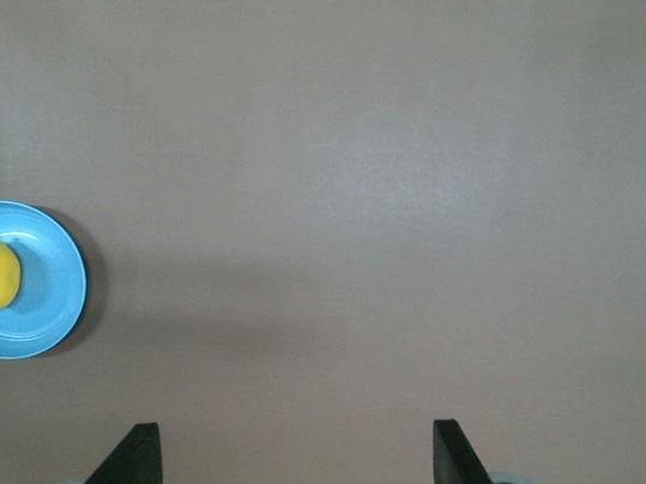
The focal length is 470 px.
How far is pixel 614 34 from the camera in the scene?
592 millimetres

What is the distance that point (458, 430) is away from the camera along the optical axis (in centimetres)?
13.6

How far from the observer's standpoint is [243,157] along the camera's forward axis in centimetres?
59.9

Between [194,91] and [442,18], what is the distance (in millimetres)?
327

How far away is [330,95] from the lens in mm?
595

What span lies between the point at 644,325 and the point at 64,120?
811 mm

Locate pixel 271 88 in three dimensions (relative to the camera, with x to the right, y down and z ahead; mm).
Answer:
(-65, -195, 594)

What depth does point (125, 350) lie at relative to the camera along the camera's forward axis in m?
0.613

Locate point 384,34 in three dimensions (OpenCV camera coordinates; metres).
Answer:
(0.077, -0.262, 0.591)

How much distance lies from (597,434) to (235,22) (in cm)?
73.2

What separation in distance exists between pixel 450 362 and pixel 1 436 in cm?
61.5

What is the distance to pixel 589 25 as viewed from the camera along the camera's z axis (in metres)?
0.591

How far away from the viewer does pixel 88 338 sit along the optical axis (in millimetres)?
612

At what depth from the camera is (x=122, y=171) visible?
599 millimetres

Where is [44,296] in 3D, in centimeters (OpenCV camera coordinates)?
(-36.0, 7.1, 59.8)

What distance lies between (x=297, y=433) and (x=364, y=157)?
1.245 feet

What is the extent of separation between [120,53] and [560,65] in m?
0.559

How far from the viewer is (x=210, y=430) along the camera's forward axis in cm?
62.1
